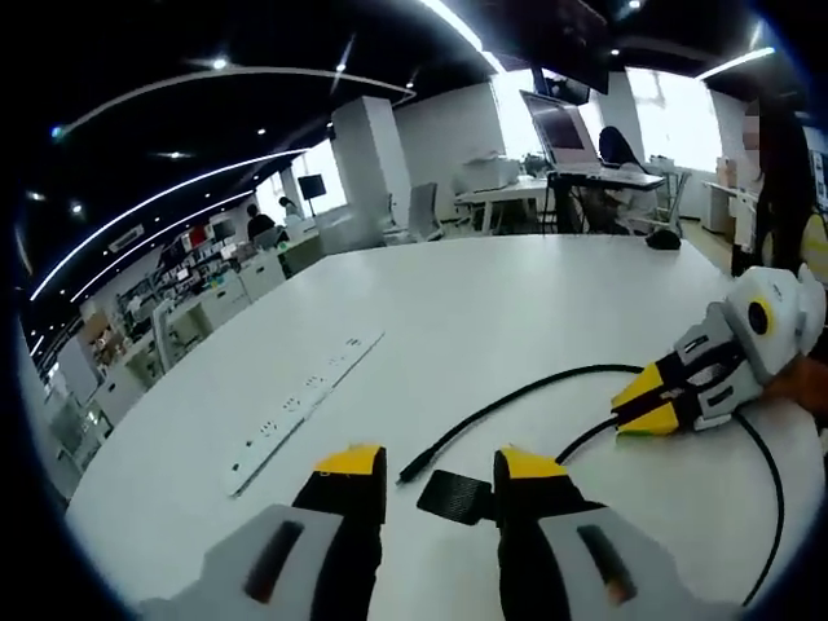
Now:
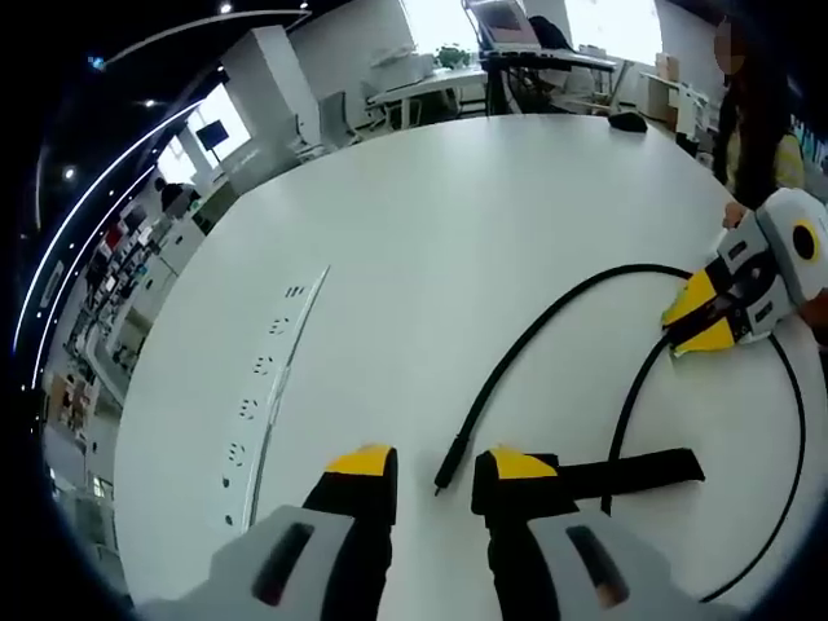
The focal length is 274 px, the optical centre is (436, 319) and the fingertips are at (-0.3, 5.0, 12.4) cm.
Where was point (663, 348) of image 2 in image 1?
[605, 428]
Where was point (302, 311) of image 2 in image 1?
[355, 356]
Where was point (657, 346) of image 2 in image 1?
[599, 426]
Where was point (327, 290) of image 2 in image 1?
[379, 348]
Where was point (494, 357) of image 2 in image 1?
[472, 412]
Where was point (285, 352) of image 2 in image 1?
[334, 378]
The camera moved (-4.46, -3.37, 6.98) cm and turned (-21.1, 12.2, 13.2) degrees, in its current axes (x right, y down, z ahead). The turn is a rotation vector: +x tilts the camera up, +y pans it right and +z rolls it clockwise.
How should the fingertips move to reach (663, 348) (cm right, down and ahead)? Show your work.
Same point in image 1: (605, 428)
Lens distortion: too large to triangulate
Depth ≈ 12.9 cm
Right of the camera ≈ 14.4 cm
Down from the camera ≈ 1.8 cm
From the fingertips = (right, down, depth) - fingertips = (14.4, 1.8, 12.9) - (-0.3, 5.0, 12.4) = (14.7, -3.2, 0.5) cm
Between the fingers? no
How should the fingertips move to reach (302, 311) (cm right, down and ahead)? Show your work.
Same point in image 1: (355, 356)
Lens distortion: too large to triangulate
Depth ≈ 24.0 cm
Right of the camera ≈ -13.0 cm
Down from the camera ≈ -0.8 cm
From the fingertips = (right, down, depth) - fingertips = (-13.0, -0.8, 24.0) - (-0.3, 5.0, 12.4) = (-12.7, -5.8, 11.6) cm
Between the fingers? no
